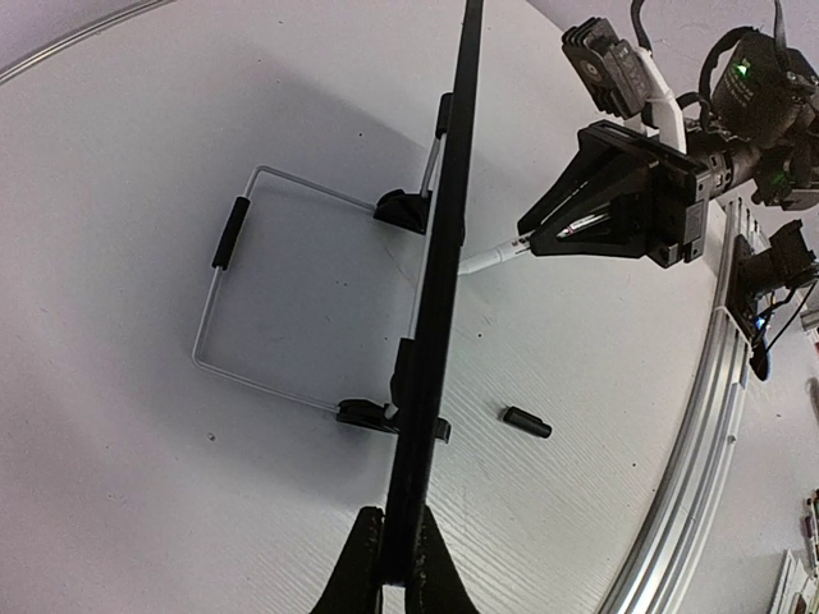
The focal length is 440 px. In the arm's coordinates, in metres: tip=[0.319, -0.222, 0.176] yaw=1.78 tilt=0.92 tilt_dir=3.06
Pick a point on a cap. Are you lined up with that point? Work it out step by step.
Cap: at (525, 420)
Where the gripper would land if lowered straight down: (298, 494)
Offset right in the image ≈ 0.166 m
Offset up in the image ≈ 0.054 m
Image right, in the arm's axes = (cos(yaw), sin(yaw)) = (cos(1.78), sin(1.78)) = (-0.208, 0.978)
Image up, in the arm's axes = (-sin(yaw), cos(yaw)) = (-0.978, -0.208)
Move = offset right × image right + offset up × image up = 0.166 × (-0.208, 0.978) + 0.054 × (-0.978, -0.208) = (-0.087, 0.151) m
Target = tip + move = (0.319, -0.222) + (-0.087, 0.151) = (0.232, -0.071) m
Length of the move = √((-0.087)² + 0.151²) = 0.174 m
Lined up (within 0.02 m)? 0.174 ≥ 0.02, so no
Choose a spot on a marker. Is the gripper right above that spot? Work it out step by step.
Marker: at (493, 256)
Where the gripper would land if lowered straight down: (298, 494)
Offset right in the image ≈ 0.090 m
Offset up in the image ≈ 0.133 m
Image right, in the arm's axes = (cos(yaw), sin(yaw)) = (cos(1.78), sin(1.78)) = (-0.208, 0.978)
Image up, in the arm's axes = (-sin(yaw), cos(yaw)) = (-0.978, -0.208)
Move = offset right × image right + offset up × image up = 0.090 × (-0.208, 0.978) + 0.133 × (-0.978, -0.208) = (-0.149, 0.060) m
Target = tip + move = (0.319, -0.222) + (-0.149, 0.060) = (0.170, -0.162) m
Length of the move = √((-0.149)² + 0.060²) = 0.161 m
Lined up (within 0.02 m)? 0.161 ≥ 0.02, so no
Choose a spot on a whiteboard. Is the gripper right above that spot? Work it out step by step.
Whiteboard: at (442, 308)
Where the gripper would land if lowered straight down: (298, 494)
Offset right in the image ≈ -0.006 m (measured in the arm's xy plane; from this camera angle, the point appears right of the landing spot)
Offset up in the image ≈ 0.037 m
Image right, in the arm's axes = (cos(yaw), sin(yaw)) = (cos(1.78), sin(1.78)) = (-0.208, 0.978)
Image up, in the arm's axes = (-sin(yaw), cos(yaw)) = (-0.978, -0.208)
Move = offset right × image right + offset up × image up = -0.006 × (-0.208, 0.978) + 0.037 × (-0.978, -0.208) = (-0.035, -0.014) m
Target = tip + move = (0.319, -0.222) + (-0.035, -0.014) = (0.284, -0.236) m
Length of the move = √((-0.035)² + (-0.014)²) = 0.038 m
Lined up (within 0.02 m)? 0.038 ≥ 0.02, so no
